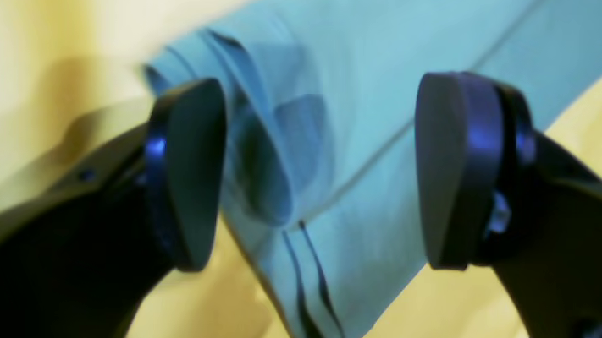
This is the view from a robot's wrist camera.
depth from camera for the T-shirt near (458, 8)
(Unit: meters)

0.226 m from the camera.

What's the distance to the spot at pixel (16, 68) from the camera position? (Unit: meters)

Somewhere near 0.124 m.

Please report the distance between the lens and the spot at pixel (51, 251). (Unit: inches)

The spot at pixel (51, 251) sits about 2.7 in away.

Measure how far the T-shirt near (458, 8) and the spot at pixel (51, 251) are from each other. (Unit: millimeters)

217 mm

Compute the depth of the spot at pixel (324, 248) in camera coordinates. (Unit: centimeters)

18.3 cm or so.

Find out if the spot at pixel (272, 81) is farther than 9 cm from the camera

Yes

